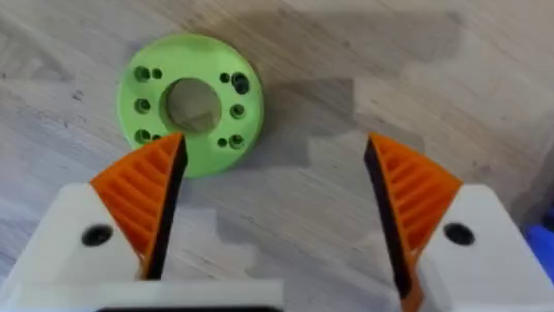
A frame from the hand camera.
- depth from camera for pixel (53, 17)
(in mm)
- The camera is 226 millimetres from pixel (53, 17).
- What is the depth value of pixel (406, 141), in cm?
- Depth: 26.3 centimetres.
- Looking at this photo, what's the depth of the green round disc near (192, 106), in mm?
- Roughly 245 millimetres from the viewpoint.
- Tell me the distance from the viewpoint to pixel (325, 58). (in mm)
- It's about 243 millimetres away.
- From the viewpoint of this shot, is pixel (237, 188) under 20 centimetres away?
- no
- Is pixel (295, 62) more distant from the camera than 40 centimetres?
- no
